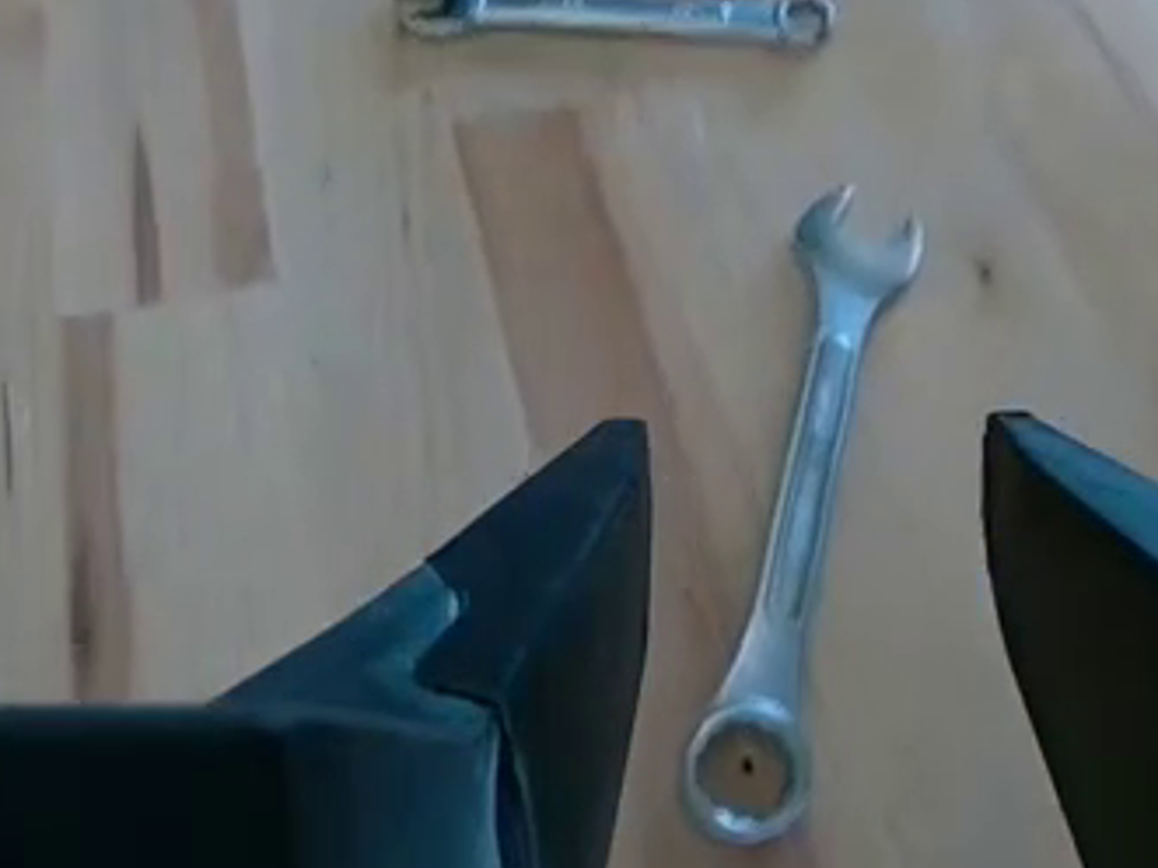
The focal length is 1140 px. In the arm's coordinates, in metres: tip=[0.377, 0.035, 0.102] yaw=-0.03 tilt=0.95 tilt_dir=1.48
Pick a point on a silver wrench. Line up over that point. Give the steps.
Silver wrench: pixel (802, 516)
Spot straight below the gripper: (719, 716)
Error right in the picture ≈ 0.017 m
Error up in the picture ≈ 0.040 m
Picture right, in the arm's axes = (cos(yaw), sin(yaw)) = (cos(-0.03), sin(-0.03)) = (1.000, -0.030)
Picture up, in the arm's axes = (-sin(yaw), cos(yaw)) = (0.030, 1.000)
Move = error right × picture right + error up × picture up = 0.017 × (1.000, -0.030) + 0.040 × (0.030, 1.000) = (0.018, 0.039) m
Goal = tip + move = (0.377, 0.035) + (0.018, 0.039) = (0.395, 0.074) m
Length of the move = √(0.018² + 0.039²) = 0.043 m
Lined up before the move (within 0.02 m)? 0.043 ≥ 0.02, so no
